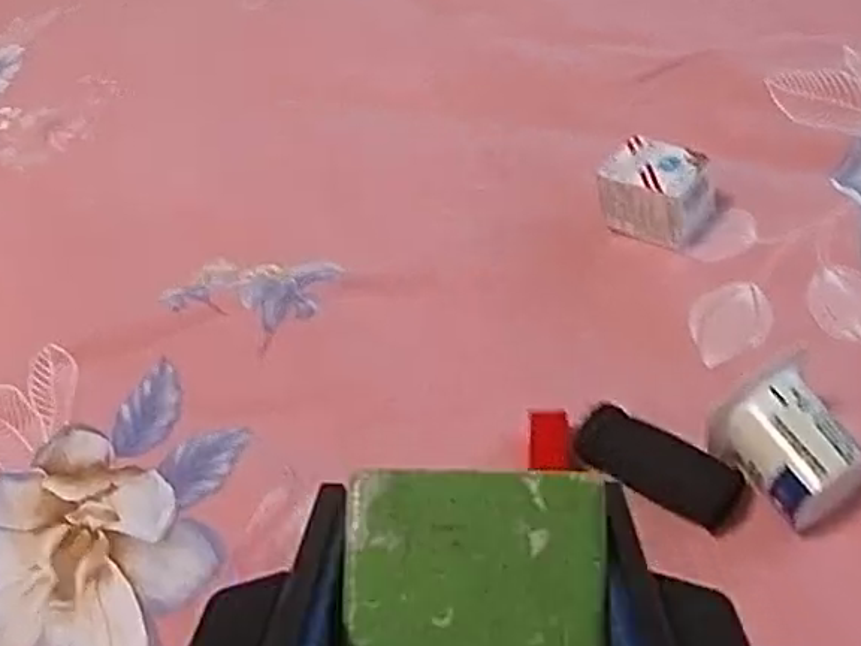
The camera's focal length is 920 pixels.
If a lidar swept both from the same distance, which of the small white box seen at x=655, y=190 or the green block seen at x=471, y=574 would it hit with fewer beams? the green block
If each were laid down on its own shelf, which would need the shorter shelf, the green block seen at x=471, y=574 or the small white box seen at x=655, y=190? the green block
